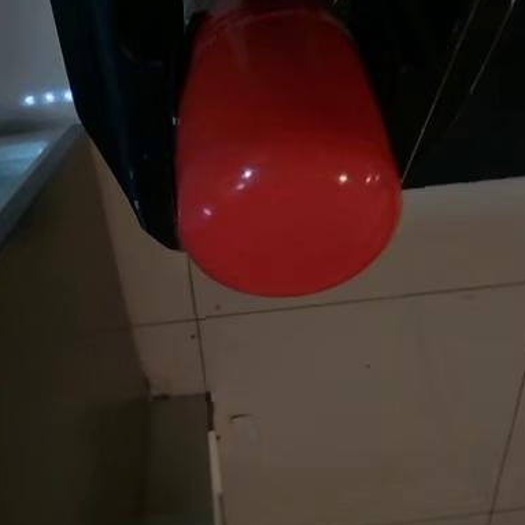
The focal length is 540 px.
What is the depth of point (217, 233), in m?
0.065
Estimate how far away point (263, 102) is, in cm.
6.2
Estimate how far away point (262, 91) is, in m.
0.063
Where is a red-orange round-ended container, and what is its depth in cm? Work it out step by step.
Location: (289, 185)
Edges: (177, 129), (384, 129)
Size in pixels = 384 − 177 = 207 px
Physical size ≈ 2.5 cm
Distance = focal length × physical size ÷ size in pixels = 540 × 2.5 ÷ 207 = 6.5 cm
